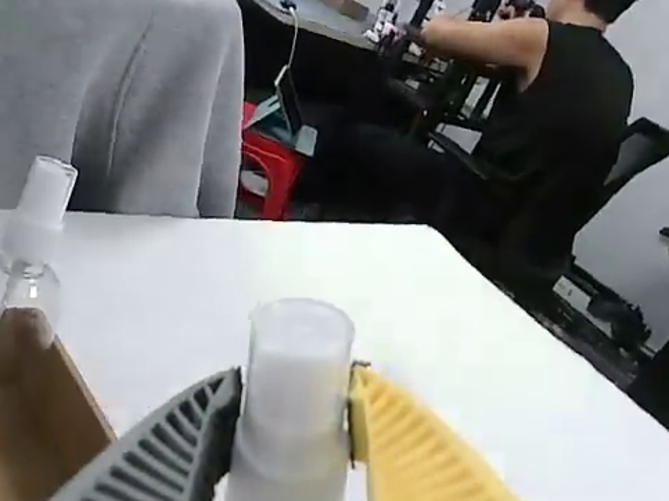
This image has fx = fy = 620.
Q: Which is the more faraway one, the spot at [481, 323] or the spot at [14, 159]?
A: the spot at [481, 323]
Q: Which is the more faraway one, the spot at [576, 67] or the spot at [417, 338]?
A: the spot at [576, 67]
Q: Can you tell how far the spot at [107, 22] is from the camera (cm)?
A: 46.4 cm
